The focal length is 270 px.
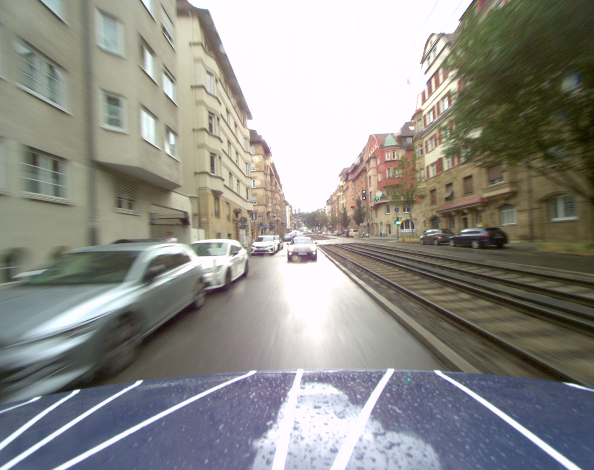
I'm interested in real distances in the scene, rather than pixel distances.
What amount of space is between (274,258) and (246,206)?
16.4 meters

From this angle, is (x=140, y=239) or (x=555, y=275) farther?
(x=140, y=239)

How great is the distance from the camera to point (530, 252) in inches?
592

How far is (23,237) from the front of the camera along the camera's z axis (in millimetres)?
6601

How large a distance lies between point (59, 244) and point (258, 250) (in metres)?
12.8

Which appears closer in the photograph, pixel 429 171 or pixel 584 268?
pixel 584 268

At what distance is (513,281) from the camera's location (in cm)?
830

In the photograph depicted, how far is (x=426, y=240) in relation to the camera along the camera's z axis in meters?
24.9

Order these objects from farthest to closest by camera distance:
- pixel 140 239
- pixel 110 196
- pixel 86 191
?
pixel 140 239 > pixel 110 196 > pixel 86 191

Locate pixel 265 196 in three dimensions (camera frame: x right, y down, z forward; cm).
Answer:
(-603, -744, 5248)

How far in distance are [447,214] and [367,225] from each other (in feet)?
120

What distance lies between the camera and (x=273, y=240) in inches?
835

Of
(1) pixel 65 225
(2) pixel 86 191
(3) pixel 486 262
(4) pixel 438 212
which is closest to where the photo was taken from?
(1) pixel 65 225

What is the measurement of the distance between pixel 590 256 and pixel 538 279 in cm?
609

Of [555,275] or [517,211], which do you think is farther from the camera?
[517,211]

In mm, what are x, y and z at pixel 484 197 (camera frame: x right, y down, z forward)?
(16053, -3158, 22722)

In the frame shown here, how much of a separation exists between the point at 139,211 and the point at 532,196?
79.4 feet

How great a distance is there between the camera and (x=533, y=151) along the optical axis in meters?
14.3

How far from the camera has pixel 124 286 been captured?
3.49 m

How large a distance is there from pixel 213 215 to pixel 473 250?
61.7 feet

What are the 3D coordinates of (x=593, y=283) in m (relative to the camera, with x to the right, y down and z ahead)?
(7.77, 1.28, 6.90)

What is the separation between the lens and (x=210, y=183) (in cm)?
2032

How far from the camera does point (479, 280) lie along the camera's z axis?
8118 mm
